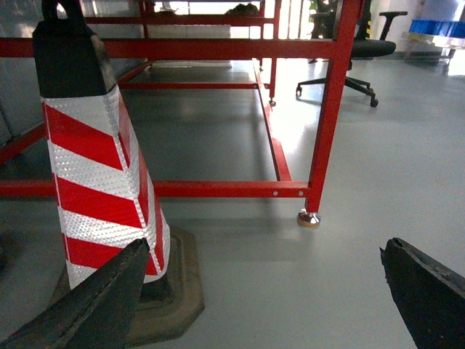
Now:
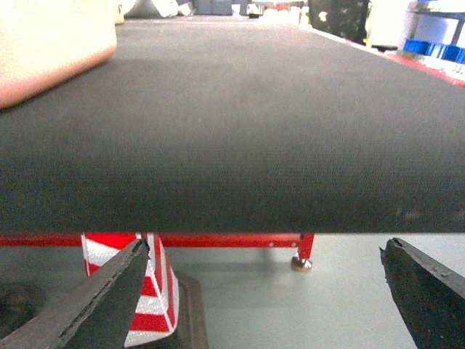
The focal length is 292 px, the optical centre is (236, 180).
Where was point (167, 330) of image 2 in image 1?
[155, 273]
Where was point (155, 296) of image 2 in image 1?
[140, 228]
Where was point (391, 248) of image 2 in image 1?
on the gripper
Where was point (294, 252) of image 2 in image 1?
[300, 209]
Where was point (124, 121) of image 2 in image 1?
out of view
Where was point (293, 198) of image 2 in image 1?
out of view
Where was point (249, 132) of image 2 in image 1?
out of view
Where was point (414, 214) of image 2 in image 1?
out of view
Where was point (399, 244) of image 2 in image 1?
on the gripper
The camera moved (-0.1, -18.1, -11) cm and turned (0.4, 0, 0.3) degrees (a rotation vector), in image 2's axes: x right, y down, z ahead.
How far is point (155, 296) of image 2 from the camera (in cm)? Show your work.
Match in image 1: (140, 228)
Lens distortion: small
With the camera's turn undone = (140, 228) rotated by (-0.4, 0, -0.3) degrees = (140, 231)
Parallax in y = 231 - 296 = -65 px
Pixels from centre = 231 - 180 = 51 px
Depth = (focal length * move down - pixels from centre * move ahead) / parallax = (292 * (-18.1) - 51 * (-11)) / (-65) = (-5285.2 - (-561)) / (-65) = -4724.2 / (-65) = 72.7 cm
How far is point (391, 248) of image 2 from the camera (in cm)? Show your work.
Match in image 1: it moves with the camera, so can't triangulate
Depth: about 9.6 cm
